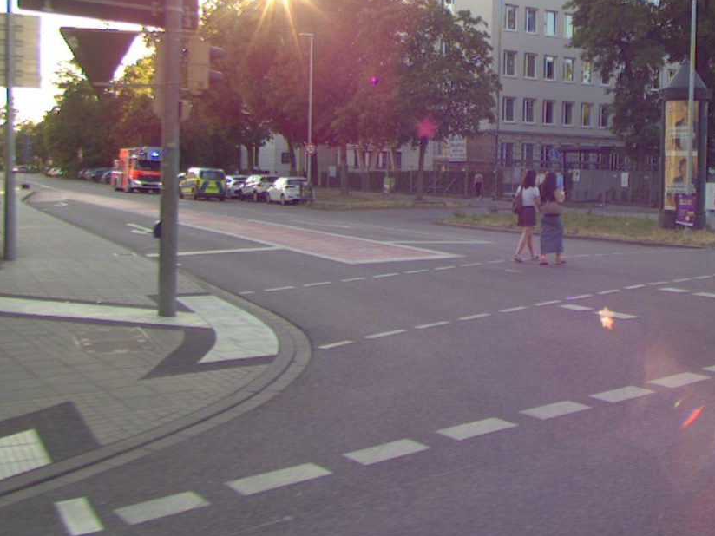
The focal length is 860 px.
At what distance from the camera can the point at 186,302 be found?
11.1 meters

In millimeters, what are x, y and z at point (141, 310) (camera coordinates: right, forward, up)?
(-2363, 10167, -431)

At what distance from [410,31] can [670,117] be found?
18007 millimetres

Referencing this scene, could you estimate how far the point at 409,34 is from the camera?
4369 centimetres

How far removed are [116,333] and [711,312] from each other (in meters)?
6.27

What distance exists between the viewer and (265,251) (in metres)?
18.3

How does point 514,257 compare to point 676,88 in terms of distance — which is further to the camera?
point 676,88

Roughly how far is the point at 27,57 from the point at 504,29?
1899 inches

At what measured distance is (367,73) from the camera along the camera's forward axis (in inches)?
1721

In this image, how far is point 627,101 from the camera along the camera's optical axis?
156 ft

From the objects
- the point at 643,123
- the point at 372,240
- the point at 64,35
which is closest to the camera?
the point at 64,35

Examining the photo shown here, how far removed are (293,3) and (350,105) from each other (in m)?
14.9

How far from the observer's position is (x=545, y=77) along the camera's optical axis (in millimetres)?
61076

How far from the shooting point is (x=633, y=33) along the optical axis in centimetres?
4685

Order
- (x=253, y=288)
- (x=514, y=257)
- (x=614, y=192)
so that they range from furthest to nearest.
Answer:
(x=614, y=192) → (x=514, y=257) → (x=253, y=288)

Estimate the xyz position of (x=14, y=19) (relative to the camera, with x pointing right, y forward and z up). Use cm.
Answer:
(-585, 1546, 416)

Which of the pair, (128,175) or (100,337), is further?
(128,175)

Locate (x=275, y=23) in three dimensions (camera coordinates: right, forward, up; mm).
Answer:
(-5398, 58307, 15917)

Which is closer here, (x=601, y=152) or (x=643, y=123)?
(x=643, y=123)

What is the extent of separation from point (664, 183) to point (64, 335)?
874 inches

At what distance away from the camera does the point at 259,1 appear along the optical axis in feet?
196

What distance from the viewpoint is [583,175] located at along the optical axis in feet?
169

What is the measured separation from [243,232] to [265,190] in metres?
26.8
